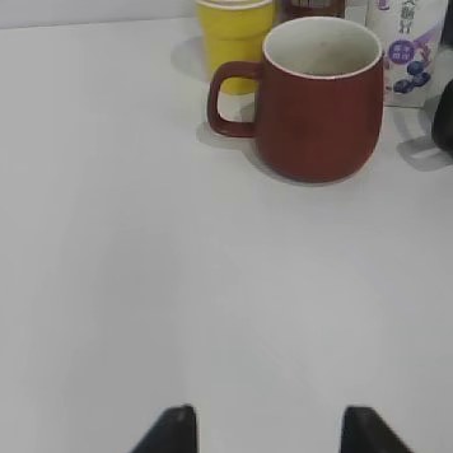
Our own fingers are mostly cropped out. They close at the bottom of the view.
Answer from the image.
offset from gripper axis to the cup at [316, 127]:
right by 3.6 centimeters and up by 2.3 centimeters
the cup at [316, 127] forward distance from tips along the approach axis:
30.7 centimeters
